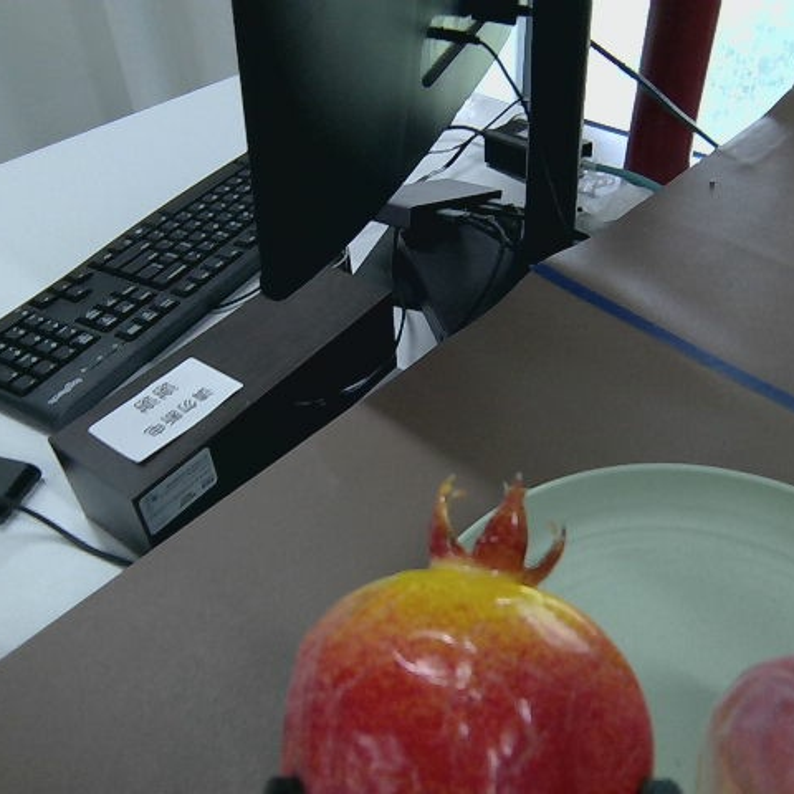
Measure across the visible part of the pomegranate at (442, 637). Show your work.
Real size ≈ 6.1 cm
Endpoints: (305, 637), (607, 637)
Size in the image = 607 − 305 = 302 px
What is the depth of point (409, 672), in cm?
13.5
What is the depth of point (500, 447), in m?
0.377
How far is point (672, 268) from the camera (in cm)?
48.4
